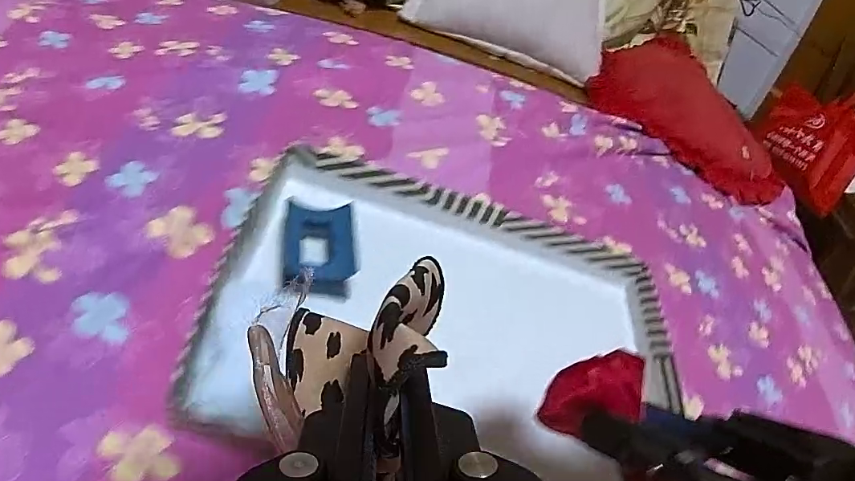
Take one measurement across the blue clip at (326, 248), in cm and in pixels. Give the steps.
Physical size ≈ 4.5 cm
Opposite edges: (283, 245), (354, 251)
Size in pixels = √((354 − 283)² + (251 − 245)²) = 71 px
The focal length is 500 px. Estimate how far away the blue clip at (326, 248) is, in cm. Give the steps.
Distance from the camera = focal length × physical size ÷ size in pixels = 500 × 4.5 ÷ 71 = 31.7 cm
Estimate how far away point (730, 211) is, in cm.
63.9
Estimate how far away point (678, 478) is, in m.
0.136
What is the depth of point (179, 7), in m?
0.565
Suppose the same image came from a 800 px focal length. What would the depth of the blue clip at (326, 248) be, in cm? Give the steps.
Distance from the camera = focal length × physical size ÷ size in pixels = 800 × 4.5 ÷ 71 = 50.7 cm
